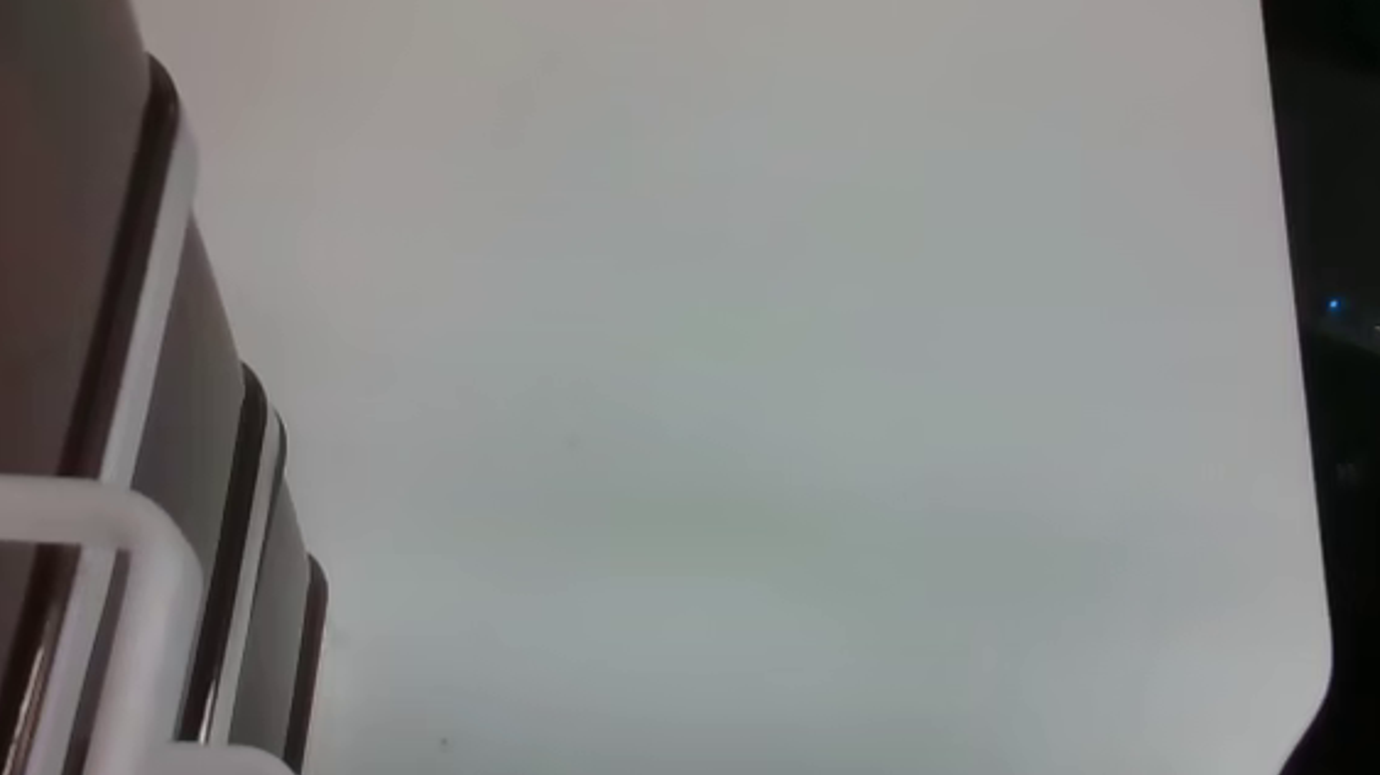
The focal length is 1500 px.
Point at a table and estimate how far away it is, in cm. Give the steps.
Pixel: (807, 607)
Edges: (332, 581), (1322, 581)
Span in pixels = 1322 − 332 = 990 px
Physical span ≈ 30.0 cm
Depth = focal length × physical span ÷ span in pixels = 1500 × 30.0 ÷ 990 = 45.5 cm
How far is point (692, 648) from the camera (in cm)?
43.6
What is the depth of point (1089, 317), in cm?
49.9
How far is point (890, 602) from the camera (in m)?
0.448
